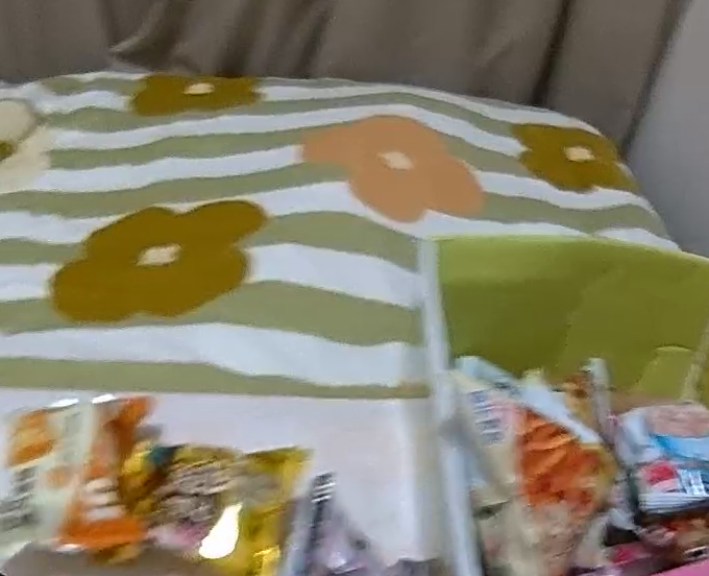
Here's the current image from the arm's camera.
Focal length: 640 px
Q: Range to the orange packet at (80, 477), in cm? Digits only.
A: 32.1
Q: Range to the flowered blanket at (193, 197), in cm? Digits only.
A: 93.1
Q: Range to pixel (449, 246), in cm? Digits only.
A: 40.6
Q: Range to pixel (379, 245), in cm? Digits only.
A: 85.9
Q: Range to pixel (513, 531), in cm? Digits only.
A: 25.6
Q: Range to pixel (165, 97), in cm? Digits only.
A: 122.9
